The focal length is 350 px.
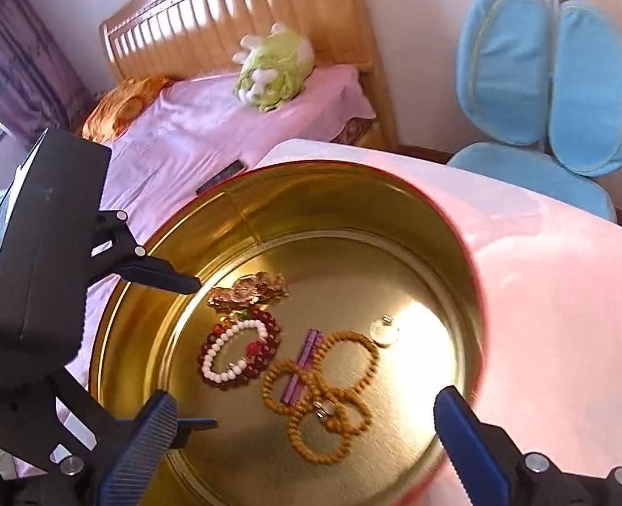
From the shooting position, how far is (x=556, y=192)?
0.625m

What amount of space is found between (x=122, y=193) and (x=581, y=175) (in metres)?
1.333

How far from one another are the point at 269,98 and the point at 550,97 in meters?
0.737

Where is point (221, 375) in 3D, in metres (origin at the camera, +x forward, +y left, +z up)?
(0.245, 0.068, -0.091)

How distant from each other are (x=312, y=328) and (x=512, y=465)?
20.4 centimetres

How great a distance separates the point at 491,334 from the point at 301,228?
0.189 metres

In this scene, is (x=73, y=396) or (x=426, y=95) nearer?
(x=73, y=396)

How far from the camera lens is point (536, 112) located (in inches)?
24.44

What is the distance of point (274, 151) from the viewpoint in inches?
17.20

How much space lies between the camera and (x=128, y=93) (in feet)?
5.261

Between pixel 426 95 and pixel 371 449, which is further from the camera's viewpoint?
pixel 426 95

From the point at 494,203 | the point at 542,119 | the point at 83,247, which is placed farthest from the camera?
the point at 542,119

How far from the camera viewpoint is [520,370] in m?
0.195

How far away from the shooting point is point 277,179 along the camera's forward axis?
278 mm

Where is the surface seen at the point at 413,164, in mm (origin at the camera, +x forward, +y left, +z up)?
(340, -105, 93)

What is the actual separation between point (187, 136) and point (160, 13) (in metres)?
0.837

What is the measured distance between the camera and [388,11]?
910mm

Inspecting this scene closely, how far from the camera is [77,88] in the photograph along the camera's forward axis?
2.310 metres

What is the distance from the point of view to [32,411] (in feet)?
0.324

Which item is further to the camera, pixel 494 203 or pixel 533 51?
pixel 533 51

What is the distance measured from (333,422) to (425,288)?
0.119 metres

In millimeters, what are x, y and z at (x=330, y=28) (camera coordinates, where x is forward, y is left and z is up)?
(951, -64, 726)

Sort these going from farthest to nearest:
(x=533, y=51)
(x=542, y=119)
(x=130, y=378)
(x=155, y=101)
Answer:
1. (x=155, y=101)
2. (x=542, y=119)
3. (x=533, y=51)
4. (x=130, y=378)
